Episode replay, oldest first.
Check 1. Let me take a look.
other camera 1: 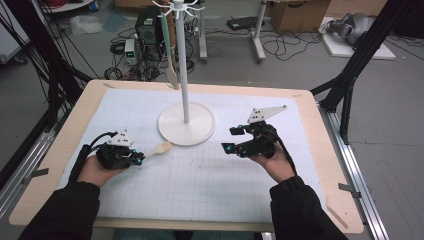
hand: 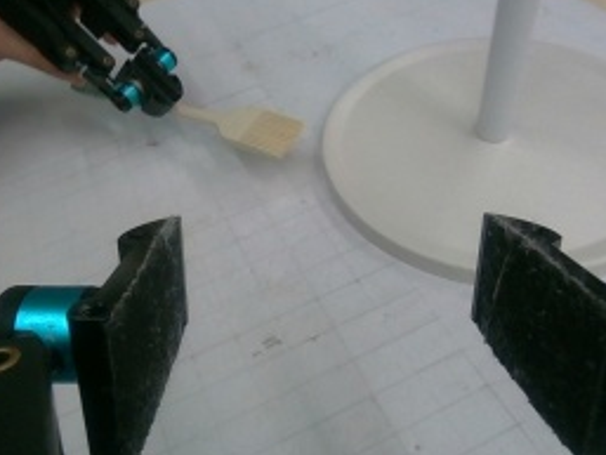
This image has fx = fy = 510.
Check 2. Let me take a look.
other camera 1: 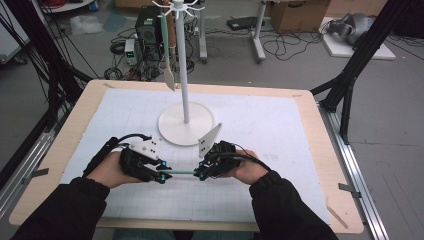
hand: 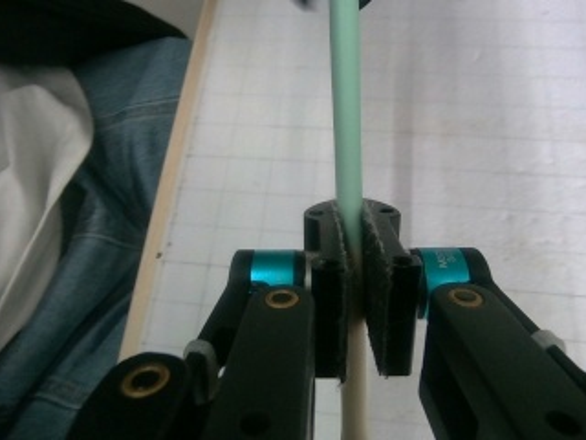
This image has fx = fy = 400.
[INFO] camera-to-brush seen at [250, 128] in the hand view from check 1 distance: 33.5 cm.
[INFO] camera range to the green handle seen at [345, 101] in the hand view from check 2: 9.2 cm.
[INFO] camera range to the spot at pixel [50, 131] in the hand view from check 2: 27.9 cm.
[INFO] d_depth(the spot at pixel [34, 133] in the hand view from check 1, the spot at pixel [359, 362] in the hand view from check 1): 15.4 cm.
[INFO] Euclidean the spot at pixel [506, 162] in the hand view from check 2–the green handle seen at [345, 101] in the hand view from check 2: 13.9 cm.
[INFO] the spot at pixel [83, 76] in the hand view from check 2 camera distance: 33.8 cm.
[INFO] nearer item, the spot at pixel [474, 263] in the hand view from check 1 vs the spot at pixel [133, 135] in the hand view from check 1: The spot at pixel [474, 263] in the hand view from check 1.
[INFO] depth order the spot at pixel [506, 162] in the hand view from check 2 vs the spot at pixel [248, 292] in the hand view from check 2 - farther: The spot at pixel [506, 162] in the hand view from check 2.
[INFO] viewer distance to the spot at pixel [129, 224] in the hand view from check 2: 30.8 cm.
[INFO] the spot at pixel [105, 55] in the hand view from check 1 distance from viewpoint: 31.2 cm.
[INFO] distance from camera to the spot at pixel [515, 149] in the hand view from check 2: 19.6 cm.
